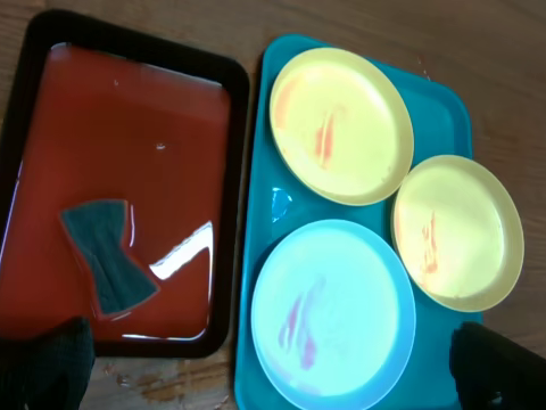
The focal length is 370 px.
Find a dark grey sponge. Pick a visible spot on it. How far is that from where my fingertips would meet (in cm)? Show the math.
Where the fingertips would meet: pixel (269, 336), depth ≈ 9.5 cm
Dark grey sponge: pixel (109, 253), depth ≈ 29.1 cm
Ahead = object depth − fingertip depth = 29.1 − 9.5 = 19.6 cm
Right of the fingertips ≈ -12.8 cm
Down from the fingertips ≈ 0.4 cm
Straight-line distance = √(ahead² + right² + down²) = √(19.6² + (-12.8)² + 0.4²) = 23.4 cm
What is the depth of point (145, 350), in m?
0.310
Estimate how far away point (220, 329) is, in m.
0.330
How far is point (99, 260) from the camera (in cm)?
28.7
